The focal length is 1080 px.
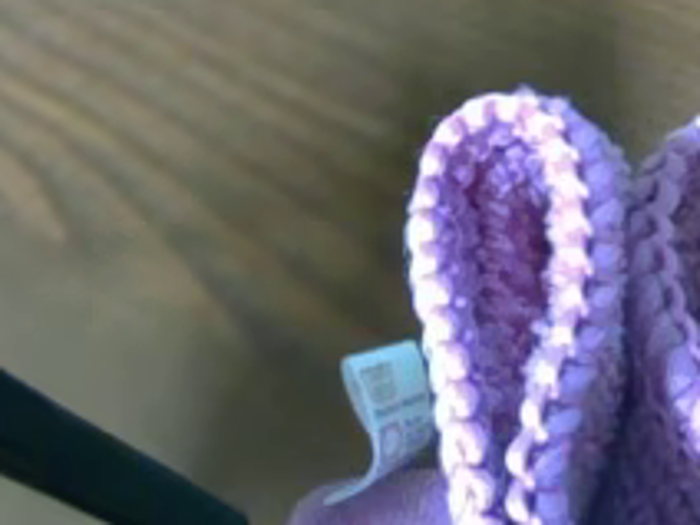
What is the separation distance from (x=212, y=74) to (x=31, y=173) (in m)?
0.061

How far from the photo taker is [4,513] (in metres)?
0.286

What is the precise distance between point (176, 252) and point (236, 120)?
0.136 ft

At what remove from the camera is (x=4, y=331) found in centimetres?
31.7

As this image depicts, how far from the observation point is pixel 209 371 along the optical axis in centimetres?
27.8

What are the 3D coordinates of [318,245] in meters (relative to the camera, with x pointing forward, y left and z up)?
(0.281, 0.007, 0.004)

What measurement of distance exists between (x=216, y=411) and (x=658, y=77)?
0.134m

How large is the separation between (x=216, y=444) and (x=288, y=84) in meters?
0.104

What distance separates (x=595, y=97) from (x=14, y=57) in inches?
7.65

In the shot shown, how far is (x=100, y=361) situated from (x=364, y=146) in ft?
0.287

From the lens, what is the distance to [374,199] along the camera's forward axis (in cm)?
27.9

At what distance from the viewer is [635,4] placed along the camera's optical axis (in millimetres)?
271

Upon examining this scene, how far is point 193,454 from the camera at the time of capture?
268 mm

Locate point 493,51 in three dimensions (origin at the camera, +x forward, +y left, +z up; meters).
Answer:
(0.285, -0.038, 0.055)

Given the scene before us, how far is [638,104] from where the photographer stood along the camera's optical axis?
0.256 metres

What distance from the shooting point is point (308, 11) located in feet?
1.058

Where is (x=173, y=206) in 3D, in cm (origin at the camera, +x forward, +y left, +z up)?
(31.0, 4.5, 1.4)

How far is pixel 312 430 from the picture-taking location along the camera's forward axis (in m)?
0.256
